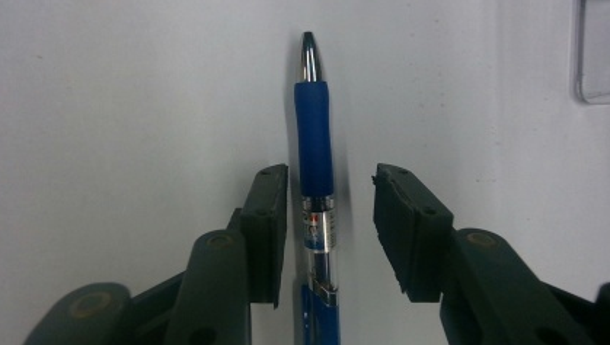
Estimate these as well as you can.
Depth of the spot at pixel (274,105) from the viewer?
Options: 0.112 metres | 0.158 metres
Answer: 0.112 metres
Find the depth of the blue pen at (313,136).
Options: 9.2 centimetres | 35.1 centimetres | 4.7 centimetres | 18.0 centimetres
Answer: 9.2 centimetres
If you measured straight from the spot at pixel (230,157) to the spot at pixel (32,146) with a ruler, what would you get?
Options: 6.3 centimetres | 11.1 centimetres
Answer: 6.3 centimetres
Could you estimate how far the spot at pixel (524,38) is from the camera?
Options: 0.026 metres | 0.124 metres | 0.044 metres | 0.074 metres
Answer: 0.124 metres
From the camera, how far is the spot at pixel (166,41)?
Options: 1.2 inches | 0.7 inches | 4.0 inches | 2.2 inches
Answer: 4.0 inches
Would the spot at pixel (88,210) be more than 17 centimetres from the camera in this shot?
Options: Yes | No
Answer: No
